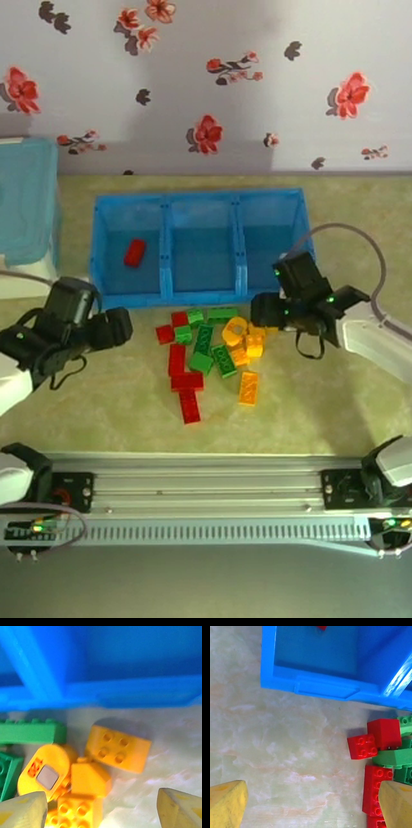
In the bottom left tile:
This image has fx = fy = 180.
The straight-line distance between the spot at pixel column 171, row 765 and the four-stud orange brick at column 118, row 748 is 6 centimeters.
The picture puts the four-stud orange brick at column 118, row 748 at a depth of 16 centimeters.
The spot at pixel column 122, row 728 appears at a camera distance of 19 centimeters.
The distance from the camera to the spot at pixel column 11, row 699 is 16 centimeters.
